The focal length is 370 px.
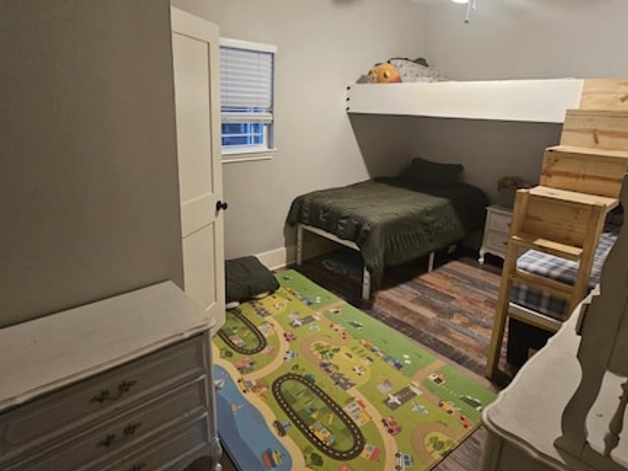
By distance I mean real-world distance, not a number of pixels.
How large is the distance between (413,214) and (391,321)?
94cm

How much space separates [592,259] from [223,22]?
2.82 metres

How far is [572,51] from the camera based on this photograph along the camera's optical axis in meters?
3.26

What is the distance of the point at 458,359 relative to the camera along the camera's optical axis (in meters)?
2.45

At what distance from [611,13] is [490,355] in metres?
3.05

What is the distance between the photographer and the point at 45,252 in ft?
4.46

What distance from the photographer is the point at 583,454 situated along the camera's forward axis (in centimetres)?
88

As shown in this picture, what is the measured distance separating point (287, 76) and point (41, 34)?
2.30m

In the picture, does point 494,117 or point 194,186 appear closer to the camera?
point 194,186

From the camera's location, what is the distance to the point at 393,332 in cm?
271

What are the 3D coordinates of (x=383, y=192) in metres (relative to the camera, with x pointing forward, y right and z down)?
(3.79, 0.70, -0.46)

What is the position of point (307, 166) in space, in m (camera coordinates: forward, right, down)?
(3.66, -0.07, -0.71)

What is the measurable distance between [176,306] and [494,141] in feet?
12.1

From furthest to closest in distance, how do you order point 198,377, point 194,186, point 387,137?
point 387,137
point 194,186
point 198,377

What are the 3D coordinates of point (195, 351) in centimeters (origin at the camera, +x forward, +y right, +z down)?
(143, -44, 42)

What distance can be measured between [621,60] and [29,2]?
4055 millimetres

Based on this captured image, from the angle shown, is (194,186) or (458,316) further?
(458,316)

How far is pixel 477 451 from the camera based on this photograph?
185 cm

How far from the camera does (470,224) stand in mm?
3818

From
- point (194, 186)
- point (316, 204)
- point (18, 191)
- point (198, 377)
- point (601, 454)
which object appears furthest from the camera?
point (316, 204)

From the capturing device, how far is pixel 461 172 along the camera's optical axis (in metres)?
4.22

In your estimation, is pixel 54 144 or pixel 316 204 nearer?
pixel 54 144

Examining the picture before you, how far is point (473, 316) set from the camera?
115 inches
